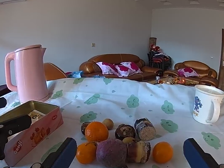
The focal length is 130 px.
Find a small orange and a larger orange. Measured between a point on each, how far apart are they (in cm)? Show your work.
Small orange: pixel (86, 152), depth ≈ 19.1 cm
Larger orange: pixel (96, 131), depth ≈ 23.4 cm
Difference in the image plane ≈ 2.8 cm
Depth difference = 23.4 − 19.1 = 4.3 cm
Straight-line distance = √(difference in the image plane² + depth difference²) = √(2.8² + 4.3²) = 5.1 cm
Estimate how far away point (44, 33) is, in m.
1.851
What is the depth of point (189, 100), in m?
0.420
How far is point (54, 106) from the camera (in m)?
0.304
